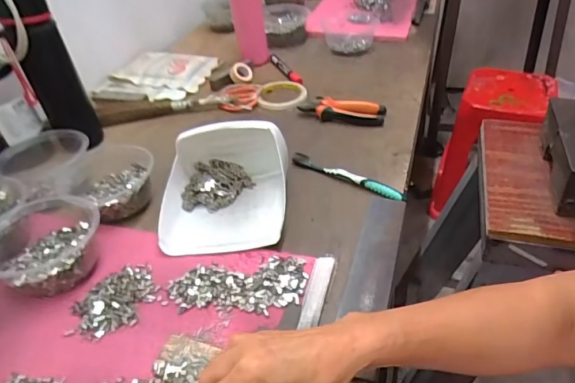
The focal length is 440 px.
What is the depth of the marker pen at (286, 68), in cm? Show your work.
Opposite edges: (270, 55), (302, 83)
True size across the line of sight ≈ 8.9 cm
Size in pixels = √((302 − 270)² + (83 − 55)²) = 43 px
Depth = focal length × true size ÷ size in pixels = 440 × 8.9 ÷ 43 = 91.1 cm
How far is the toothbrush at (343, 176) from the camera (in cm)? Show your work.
Opposite edges: (292, 157), (406, 198)
True size across the line of sight ≈ 17.3 cm
Size in pixels = √((406 − 292)² + (198 − 157)²) = 121 px
Depth = focal length × true size ÷ size in pixels = 440 × 17.3 ÷ 121 = 62.9 cm
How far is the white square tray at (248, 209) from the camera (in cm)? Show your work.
Opposite edges: (223, 122), (223, 253)
True size across the line of sight ≈ 16.8 cm
Size in pixels = 253 − 122 = 131 px
Depth = focal length × true size ÷ size in pixels = 440 × 16.8 ÷ 131 = 56.4 cm
